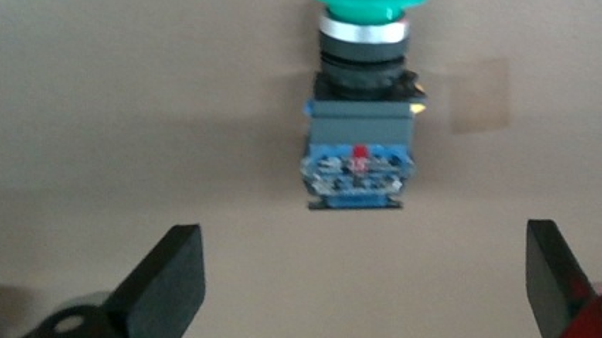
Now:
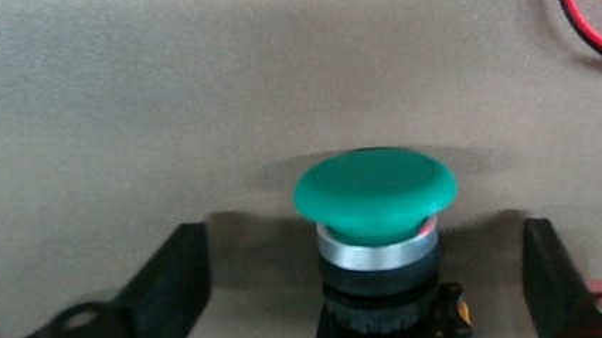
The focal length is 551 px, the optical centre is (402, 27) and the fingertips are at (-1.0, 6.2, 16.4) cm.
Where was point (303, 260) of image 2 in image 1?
[301, 44]
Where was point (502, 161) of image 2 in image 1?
out of view
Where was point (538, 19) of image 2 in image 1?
out of view
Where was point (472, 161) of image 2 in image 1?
out of view
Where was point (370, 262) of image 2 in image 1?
[359, 36]
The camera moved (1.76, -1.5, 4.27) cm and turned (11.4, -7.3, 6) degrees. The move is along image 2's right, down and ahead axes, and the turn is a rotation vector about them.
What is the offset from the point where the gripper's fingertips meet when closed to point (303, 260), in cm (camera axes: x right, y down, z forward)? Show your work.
Same point in image 1: (301, 44)
Lens distortion: small
Without the rotation = (301, 44) rotated by (-11.4, 7.3, -6) degrees = (379, 162)
Disparity in y = 162 - 260 = -98 px
Pixels from centre = 162 - 27 = 135 px
Depth = (focal length · move down - pixels from centre · move ahead) / disparity = (551 · (-1.5) - 135 · 4.27) / (-98) = (-826.5 - 576.45) / (-98) = -1402.95 / (-98) = 14.3 cm
Right of the camera = (x - centre x) · depth / focal length = (303 - 402) · 14.3 / 551 = -2.6 cm
Down from the camera = (y - centre y) · depth / focal length = (260 - 27) · 14.3 / 551 = 6.0 cm
From the fingertips = (right, down, depth) - fingertips = (-2.6, 6.0, 14.3) - (-1.0, 6.2, 16.4) = (-1.6, -0.2, -2.1) cm
If I closed now, would that point be between the fingertips? yes
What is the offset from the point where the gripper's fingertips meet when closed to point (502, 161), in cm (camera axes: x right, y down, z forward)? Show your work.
Same point in image 1: out of view, so can't triangulate
Depth by eye ≈ 14.9 cm
Right of the camera = (x - centre x) · depth / focal length = (502 - 402) · 14.9 / 551 = 2.7 cm
Down from the camera = (y - centre y) · depth / focal length = (161 - 27) · 14.9 / 551 = 3.6 cm
From the fingertips = (right, down, depth) - fingertips = (2.7, 3.6, 14.9) - (-1.0, 6.2, 16.4) = (3.7, -2.6, -1.5) cm
If I closed now, would that point be between the fingertips? no
